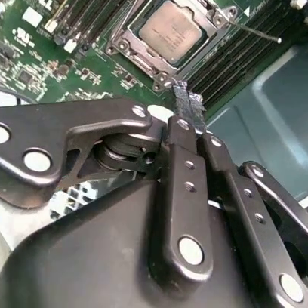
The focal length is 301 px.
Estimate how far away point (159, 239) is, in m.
0.063
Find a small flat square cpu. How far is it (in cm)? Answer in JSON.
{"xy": [173, 29], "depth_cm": 25.0}
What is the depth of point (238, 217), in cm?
8.3
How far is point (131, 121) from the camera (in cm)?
10.3
